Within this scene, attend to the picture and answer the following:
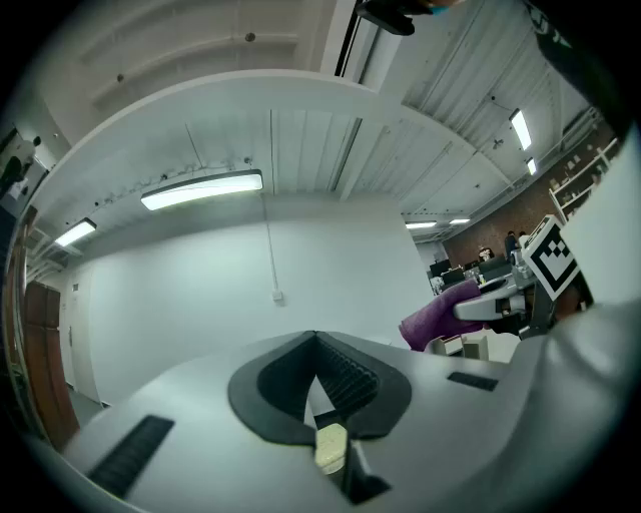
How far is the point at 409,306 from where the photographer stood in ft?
5.13

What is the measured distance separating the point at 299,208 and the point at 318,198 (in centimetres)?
31.3

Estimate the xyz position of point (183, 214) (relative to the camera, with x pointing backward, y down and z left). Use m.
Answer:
(-1.460, -0.505, 1.632)

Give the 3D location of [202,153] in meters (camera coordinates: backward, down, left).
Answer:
(-1.044, -0.953, 1.065)

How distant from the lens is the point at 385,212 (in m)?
2.04

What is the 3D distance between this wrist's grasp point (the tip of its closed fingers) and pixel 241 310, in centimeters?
142.0

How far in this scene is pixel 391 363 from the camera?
62 millimetres

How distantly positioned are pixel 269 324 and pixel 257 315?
0.449 ft

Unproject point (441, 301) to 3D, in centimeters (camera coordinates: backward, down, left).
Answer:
(-20.6, 7.5, -20.5)

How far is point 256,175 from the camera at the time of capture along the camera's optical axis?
108.3cm

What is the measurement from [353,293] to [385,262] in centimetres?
58.0

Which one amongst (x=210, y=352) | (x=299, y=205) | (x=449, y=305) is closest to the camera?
(x=449, y=305)

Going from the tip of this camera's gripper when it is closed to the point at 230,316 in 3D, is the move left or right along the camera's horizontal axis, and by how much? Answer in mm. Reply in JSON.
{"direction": "left", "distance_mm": 799}

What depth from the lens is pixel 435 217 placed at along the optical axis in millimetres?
3362

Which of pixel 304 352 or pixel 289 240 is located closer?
pixel 304 352

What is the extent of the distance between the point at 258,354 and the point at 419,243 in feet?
20.29

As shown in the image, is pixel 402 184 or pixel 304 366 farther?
pixel 402 184

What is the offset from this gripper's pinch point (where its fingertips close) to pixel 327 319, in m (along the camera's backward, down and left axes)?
(-1.262, 0.543, -0.080)

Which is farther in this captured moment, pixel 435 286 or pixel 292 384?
pixel 435 286

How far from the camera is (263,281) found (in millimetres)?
1396

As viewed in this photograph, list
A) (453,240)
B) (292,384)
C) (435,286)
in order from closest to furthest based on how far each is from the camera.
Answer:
(292,384)
(435,286)
(453,240)

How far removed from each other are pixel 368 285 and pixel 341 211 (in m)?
0.96

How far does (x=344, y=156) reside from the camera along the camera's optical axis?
5.031 ft

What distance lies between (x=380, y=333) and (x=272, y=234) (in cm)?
153.2

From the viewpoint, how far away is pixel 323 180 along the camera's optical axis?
1822mm

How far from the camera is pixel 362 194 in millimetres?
2092

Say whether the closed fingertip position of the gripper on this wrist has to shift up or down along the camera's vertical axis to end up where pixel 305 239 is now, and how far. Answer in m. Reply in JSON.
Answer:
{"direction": "up", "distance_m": 0.231}
